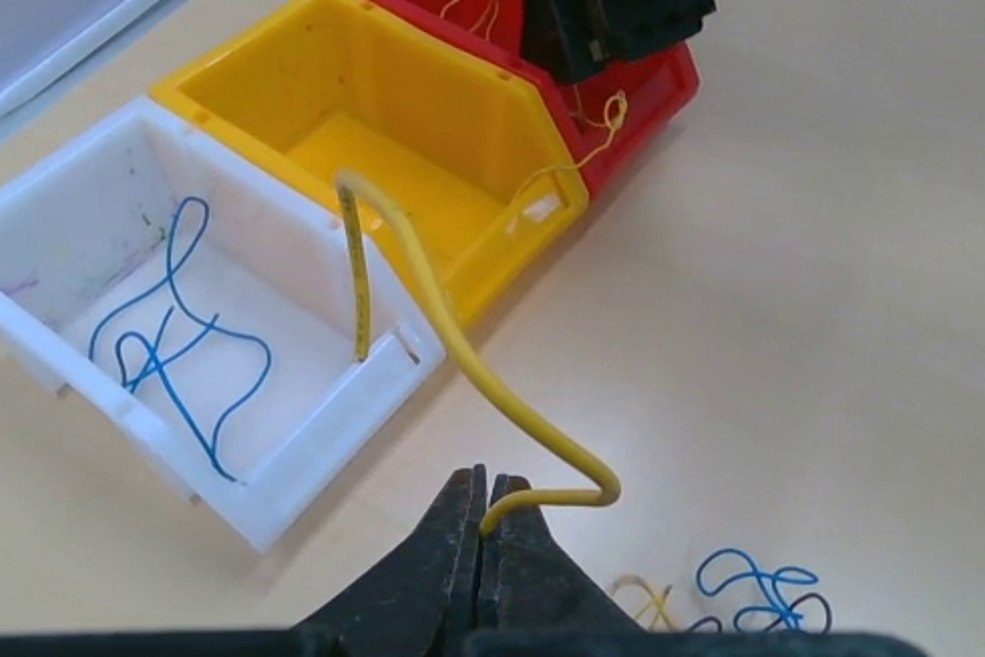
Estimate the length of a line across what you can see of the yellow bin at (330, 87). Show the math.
True size ≈ 17.7 cm
Edges: (254, 28), (549, 241)
Size in pixels = sqrt((549 - 254)^2 + (241 - 28)^2) = 364 px
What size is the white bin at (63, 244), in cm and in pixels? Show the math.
True size ≈ 17.7 cm
Edges: (43, 162), (356, 451)
Size in pixels = sqrt((356 - 43)^2 + (451 - 162)^2) = 426 px
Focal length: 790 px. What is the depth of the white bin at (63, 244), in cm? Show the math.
Distance = focal length * true size / size in pixels = 790 * 17.7 / 426 = 32.8 cm
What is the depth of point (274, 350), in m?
0.373
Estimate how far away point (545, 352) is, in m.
0.389
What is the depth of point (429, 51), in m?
0.386
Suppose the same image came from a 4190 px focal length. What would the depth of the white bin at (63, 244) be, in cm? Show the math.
Distance = focal length * true size / size in pixels = 4190 * 17.7 / 426 = 174.1 cm
